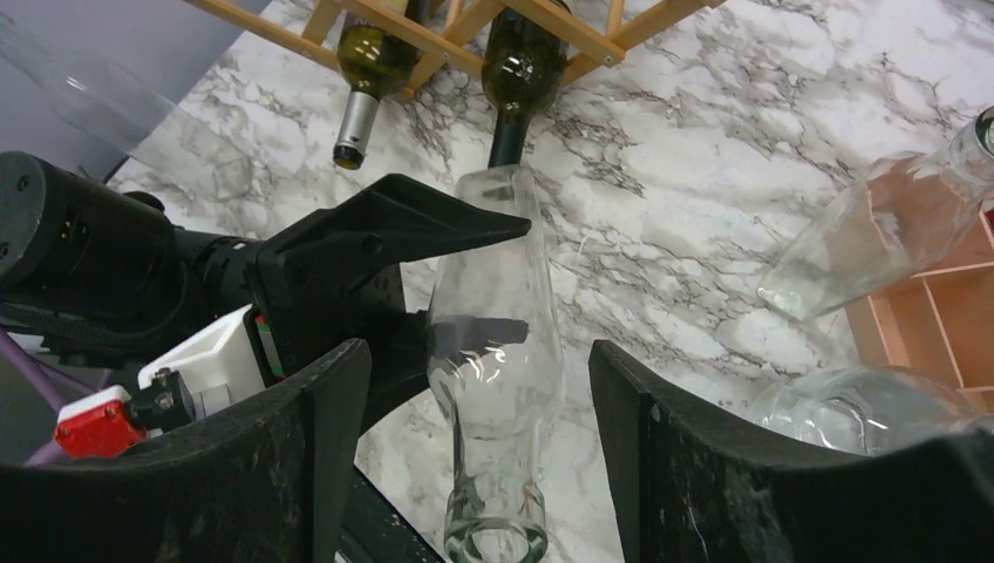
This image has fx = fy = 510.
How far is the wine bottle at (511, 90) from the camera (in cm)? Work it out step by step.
True size ≈ 6.4 cm
Edge pixels: (483, 83), (552, 101)
Size in pixels = √((552 − 483)² + (101 − 83)²) = 71 px
Depth = focal length × true size ÷ size in pixels = 510 × 6.4 ÷ 71 = 46.0 cm
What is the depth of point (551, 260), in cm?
49.6
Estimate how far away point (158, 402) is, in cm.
17.1
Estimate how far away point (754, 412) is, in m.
0.42
